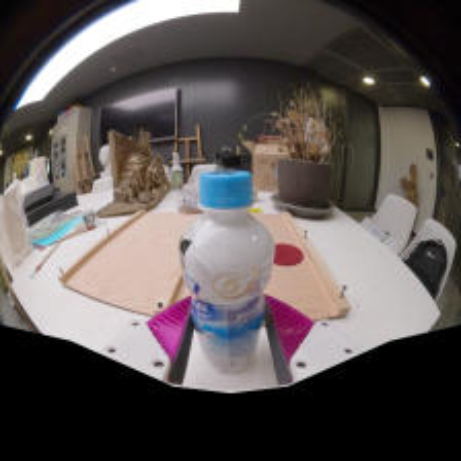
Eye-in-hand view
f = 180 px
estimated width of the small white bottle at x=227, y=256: 4.7 cm
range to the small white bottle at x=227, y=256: 8.6 cm
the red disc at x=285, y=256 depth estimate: 38.5 cm
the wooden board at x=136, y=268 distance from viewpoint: 33.6 cm
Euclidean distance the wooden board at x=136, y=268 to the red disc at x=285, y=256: 32.3 cm
